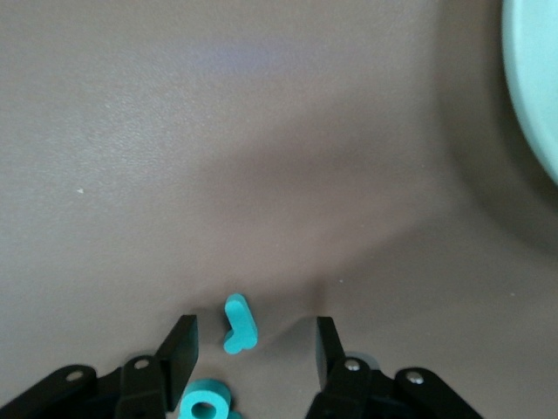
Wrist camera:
### Tell me how far into the scene point (327, 109) sits, measured from the camera. (in inches)
It's 5.7 in away.

### Need the farther of point (407, 393) and the green plate near (534, 88) from the camera.
That's the green plate near (534, 88).

### Point (205, 151) is how far from the camera, in inches?
It's 5.8 in away.

### From the camera's point of view, how much farther is point (38, 369) than point (387, 388), in inches?
Approximately 2.3 in.

### Looking at this photo, what's the depth of point (68, 23), in inches?
It's 5.4 in away.

### For this image, determine the depth of point (64, 340). (in inches)
Roughly 6.4 in from the viewpoint.

